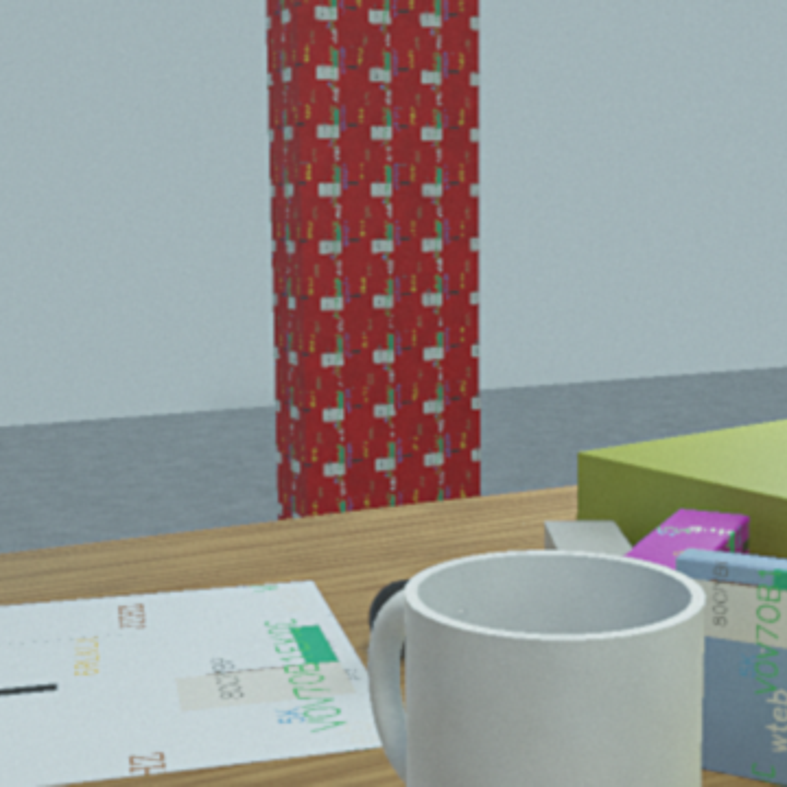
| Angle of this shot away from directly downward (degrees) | 82 |
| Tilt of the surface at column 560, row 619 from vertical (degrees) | 0 |
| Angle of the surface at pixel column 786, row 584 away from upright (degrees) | 1 |
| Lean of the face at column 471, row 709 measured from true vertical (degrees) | 0 |
